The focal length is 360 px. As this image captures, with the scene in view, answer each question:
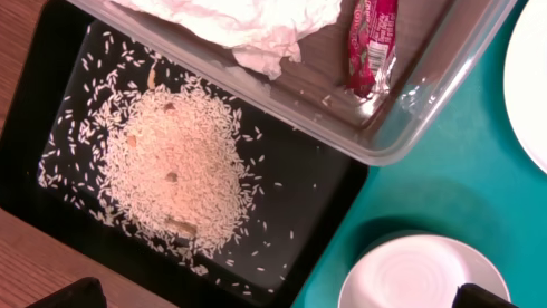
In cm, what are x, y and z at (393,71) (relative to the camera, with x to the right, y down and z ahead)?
(9.3, -6.3, 28.1)

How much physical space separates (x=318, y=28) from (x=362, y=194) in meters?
0.135

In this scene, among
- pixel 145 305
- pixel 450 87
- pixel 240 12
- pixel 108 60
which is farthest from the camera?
pixel 145 305

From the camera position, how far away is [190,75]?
308mm

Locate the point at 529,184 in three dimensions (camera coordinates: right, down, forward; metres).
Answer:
(0.201, 0.024, 0.277)

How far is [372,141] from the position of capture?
0.239 m

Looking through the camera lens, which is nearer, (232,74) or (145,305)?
(232,74)

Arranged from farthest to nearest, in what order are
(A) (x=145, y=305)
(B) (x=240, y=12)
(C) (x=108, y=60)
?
(A) (x=145, y=305)
(C) (x=108, y=60)
(B) (x=240, y=12)

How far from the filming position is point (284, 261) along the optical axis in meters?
0.315

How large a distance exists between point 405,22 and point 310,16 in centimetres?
7.6

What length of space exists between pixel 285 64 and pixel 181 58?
0.326 ft

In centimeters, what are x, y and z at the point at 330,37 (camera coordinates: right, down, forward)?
(4.5, -9.1, 28.6)

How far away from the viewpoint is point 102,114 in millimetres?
324

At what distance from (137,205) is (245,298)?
0.421 ft

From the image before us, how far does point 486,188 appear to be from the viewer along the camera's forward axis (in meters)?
0.283

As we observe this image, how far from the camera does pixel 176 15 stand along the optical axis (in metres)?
0.249

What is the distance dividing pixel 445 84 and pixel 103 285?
1.122 ft

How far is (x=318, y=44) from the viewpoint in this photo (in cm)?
28.8

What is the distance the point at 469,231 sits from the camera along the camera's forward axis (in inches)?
11.35

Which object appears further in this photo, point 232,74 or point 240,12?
point 240,12

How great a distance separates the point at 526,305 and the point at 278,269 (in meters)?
0.209

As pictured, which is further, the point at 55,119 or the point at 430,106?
the point at 55,119

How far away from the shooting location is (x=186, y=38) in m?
0.265
